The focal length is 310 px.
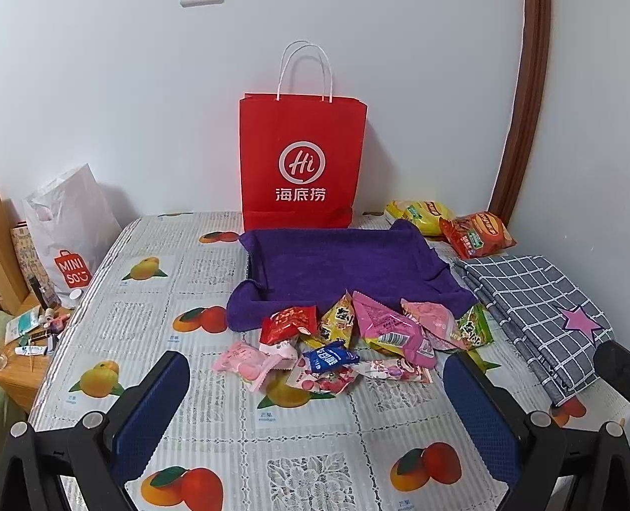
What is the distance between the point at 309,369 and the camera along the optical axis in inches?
13.50

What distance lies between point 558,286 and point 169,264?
2.540 ft

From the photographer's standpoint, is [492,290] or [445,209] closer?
[492,290]

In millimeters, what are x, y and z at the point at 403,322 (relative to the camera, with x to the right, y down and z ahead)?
(106, 80, 351)

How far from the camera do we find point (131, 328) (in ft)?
1.229

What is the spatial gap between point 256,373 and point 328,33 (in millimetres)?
617

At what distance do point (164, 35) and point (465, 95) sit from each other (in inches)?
27.16

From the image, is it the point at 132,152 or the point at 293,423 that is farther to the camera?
the point at 132,152

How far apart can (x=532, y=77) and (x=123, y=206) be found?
42.95 inches

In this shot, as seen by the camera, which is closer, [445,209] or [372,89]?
[372,89]

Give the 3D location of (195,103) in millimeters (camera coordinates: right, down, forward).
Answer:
(-246, -318, 549)

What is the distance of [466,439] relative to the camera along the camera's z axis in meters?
0.270

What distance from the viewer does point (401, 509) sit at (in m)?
0.207

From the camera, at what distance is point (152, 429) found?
0.072m

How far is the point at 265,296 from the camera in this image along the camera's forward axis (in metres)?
0.448

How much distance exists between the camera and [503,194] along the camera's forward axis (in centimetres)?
75.0

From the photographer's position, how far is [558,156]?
55.8 cm
